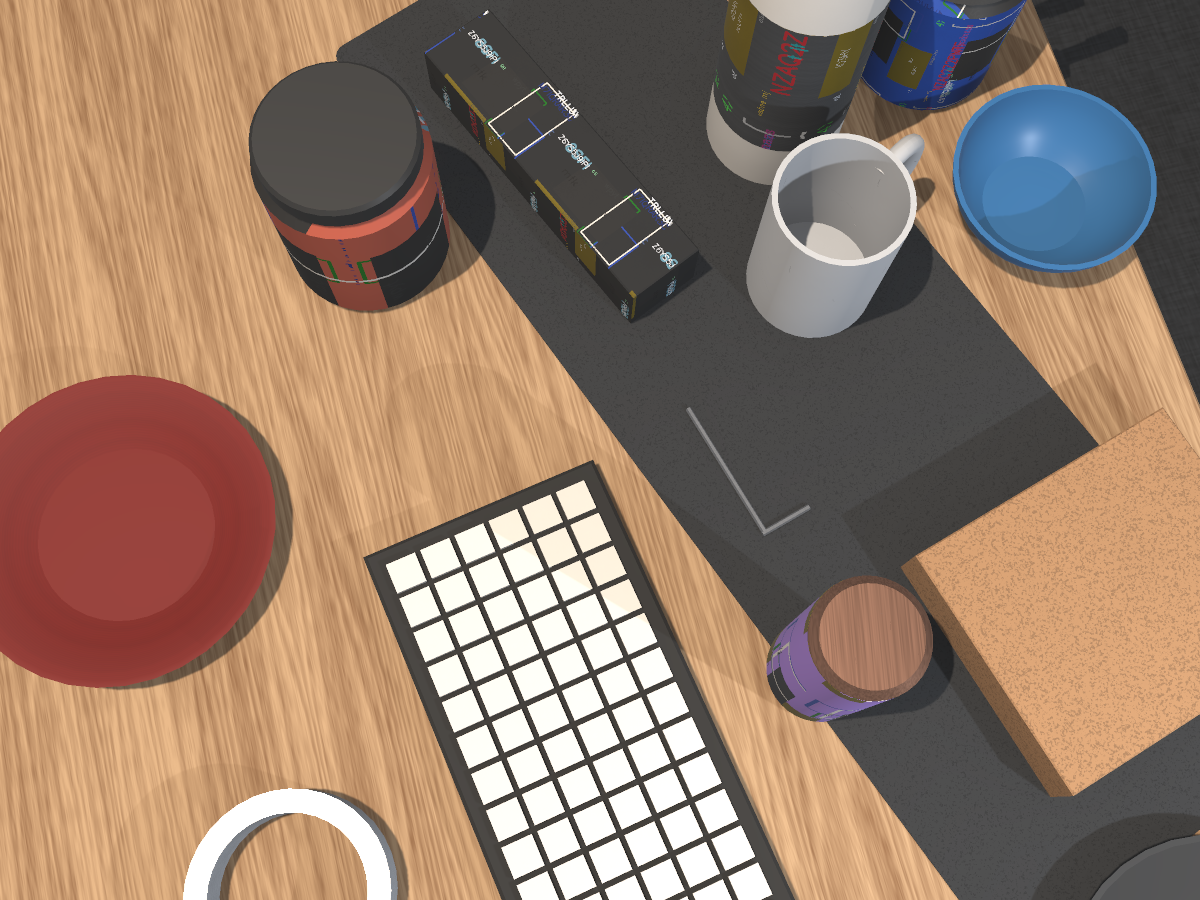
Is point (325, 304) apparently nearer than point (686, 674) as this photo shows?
No

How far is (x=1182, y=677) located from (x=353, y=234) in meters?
0.460

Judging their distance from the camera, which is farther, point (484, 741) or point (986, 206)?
point (986, 206)

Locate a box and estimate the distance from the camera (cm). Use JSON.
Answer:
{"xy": [561, 165], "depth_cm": 71.4}

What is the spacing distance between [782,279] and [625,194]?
0.100 metres

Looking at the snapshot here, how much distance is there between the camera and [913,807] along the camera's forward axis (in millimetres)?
665

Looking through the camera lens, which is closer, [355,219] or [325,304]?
[355,219]

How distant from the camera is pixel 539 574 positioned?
68.0cm

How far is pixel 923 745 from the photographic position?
26.52 inches

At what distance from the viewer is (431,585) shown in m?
0.678

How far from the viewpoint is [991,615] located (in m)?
0.658

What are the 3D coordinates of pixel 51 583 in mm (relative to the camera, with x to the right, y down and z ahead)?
(-284, 69, 684)

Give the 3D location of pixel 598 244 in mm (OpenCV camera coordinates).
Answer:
(-1, -109, 702)

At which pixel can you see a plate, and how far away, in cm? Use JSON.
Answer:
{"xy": [127, 530], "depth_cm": 69.3}

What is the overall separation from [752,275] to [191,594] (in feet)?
1.120

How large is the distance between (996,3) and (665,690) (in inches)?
15.27

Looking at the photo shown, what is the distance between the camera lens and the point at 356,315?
731 mm

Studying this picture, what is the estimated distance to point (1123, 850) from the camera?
662 millimetres

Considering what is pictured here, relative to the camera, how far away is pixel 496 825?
2.113 feet
